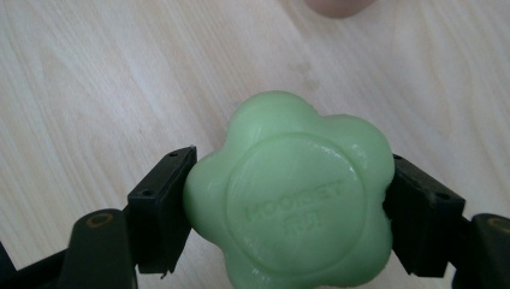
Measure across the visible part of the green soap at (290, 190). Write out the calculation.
Real span ≈ 5.8 cm
Endpoints: (184, 190), (384, 190)
Span in the image = 384 - 184 = 200 px
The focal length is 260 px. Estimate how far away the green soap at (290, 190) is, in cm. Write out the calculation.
Distance = focal length × real span / span in the image = 260 × 5.8 / 200 = 7.5 cm
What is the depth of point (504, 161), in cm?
14.2
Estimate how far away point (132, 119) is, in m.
0.141
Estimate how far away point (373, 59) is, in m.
0.142
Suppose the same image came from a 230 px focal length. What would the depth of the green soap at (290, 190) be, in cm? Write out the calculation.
Distance = focal length × real span / span in the image = 230 × 5.8 / 200 = 6.7 cm
